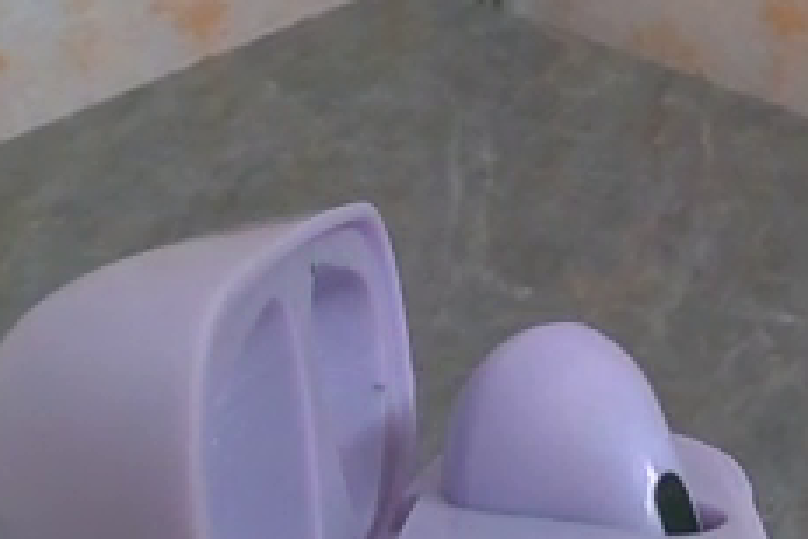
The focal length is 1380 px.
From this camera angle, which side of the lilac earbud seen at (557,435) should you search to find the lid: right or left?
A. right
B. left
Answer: B. left
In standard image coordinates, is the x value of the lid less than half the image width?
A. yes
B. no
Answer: A. yes
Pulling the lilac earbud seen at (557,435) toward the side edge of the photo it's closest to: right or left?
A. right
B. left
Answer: A. right
